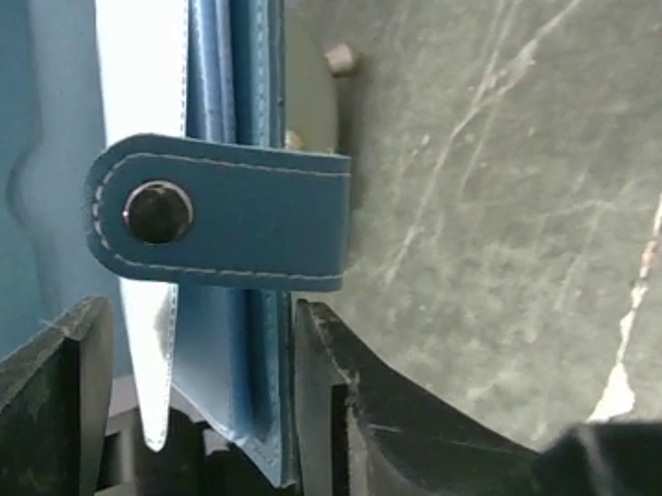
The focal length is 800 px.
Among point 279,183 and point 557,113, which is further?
point 557,113

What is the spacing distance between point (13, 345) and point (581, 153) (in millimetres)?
264

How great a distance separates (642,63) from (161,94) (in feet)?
0.84

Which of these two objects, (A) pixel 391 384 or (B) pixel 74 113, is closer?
(A) pixel 391 384

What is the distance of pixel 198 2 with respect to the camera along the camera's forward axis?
0.13 meters

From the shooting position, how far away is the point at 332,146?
0.56 metres

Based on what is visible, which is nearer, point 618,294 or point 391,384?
point 391,384

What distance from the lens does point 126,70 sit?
0.529 ft

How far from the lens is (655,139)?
0.33 metres

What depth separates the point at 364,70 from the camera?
0.59 meters

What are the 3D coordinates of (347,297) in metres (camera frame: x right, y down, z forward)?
(0.009, 0.034, 0.559)

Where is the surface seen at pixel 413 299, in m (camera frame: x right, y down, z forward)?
(0.047, 0.030, 0.479)

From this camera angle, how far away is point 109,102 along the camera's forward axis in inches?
6.80

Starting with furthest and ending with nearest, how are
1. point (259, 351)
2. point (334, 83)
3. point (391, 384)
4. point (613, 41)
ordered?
point (334, 83) > point (613, 41) > point (259, 351) > point (391, 384)

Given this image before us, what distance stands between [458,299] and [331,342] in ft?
1.07

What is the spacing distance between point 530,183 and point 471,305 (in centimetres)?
7.1

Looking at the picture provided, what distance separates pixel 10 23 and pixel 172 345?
0.287 feet

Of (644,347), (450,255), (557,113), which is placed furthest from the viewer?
(450,255)

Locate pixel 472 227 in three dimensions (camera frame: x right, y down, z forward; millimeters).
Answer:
(73, -11, 433)

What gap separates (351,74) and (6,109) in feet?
1.45

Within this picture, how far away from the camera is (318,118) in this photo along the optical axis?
0.56 metres

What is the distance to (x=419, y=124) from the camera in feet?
1.65

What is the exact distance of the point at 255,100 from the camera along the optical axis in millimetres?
131
